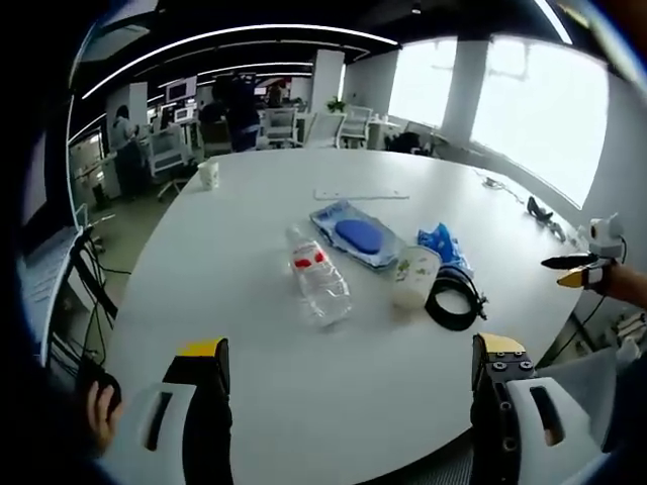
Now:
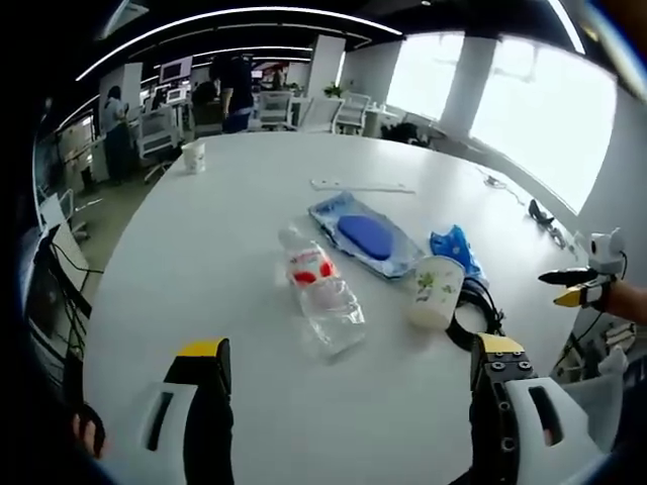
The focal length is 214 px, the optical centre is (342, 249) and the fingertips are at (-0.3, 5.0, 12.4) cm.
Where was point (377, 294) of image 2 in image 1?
[366, 281]
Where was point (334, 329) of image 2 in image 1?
[327, 306]
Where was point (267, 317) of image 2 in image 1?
[273, 299]
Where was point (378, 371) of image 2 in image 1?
[364, 340]
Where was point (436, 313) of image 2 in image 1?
[413, 292]
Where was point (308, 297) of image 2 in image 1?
[306, 279]
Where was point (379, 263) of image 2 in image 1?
[368, 256]
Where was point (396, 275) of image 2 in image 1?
[382, 264]
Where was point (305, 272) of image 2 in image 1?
[303, 260]
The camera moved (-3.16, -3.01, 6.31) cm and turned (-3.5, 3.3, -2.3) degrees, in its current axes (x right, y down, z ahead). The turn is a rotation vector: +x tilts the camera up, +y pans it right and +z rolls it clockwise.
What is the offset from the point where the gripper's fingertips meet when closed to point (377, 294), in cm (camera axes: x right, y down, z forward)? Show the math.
Match in image 1: (366, 281)
Lens distortion: small
With the camera's turn undone = (366, 281) rotated by (3.5, -3.3, 2.3) degrees = (352, 268)
Shift in y = 268 - 294 = -26 px
Pixels from centre = 268 - 249 = 19 px
Depth = (focal length * move down - pixels from centre * move ahead) / shift = (214 * (-3.01) - 19 * 6.31) / (-26) = (-644.14 - 119.89) / (-26) = -764.03 / (-26) = 29.4 cm
Right of the camera ≈ 4.9 cm
Down from the camera ≈ 6.4 cm
From the fingertips = (right, down, depth) - fingertips = (4.9, 6.4, 29.4) - (-0.3, 5.0, 12.4) = (5.2, 1.4, 17.0) cm
If I closed now, would that point be between the fingertips? no
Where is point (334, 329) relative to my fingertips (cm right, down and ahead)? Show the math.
Match in image 1: (327, 306)
Lens distortion: too large to triangulate
Depth ≈ 22.6 cm
Right of the camera ≈ -1.0 cm
Down from the camera ≈ 9.0 cm
From the fingertips = (right, down, depth) - fingertips = (-1.0, 9.0, 22.6) - (-0.3, 5.0, 12.4) = (-0.7, 4.0, 10.2) cm
If I closed now, would that point be between the fingertips? no
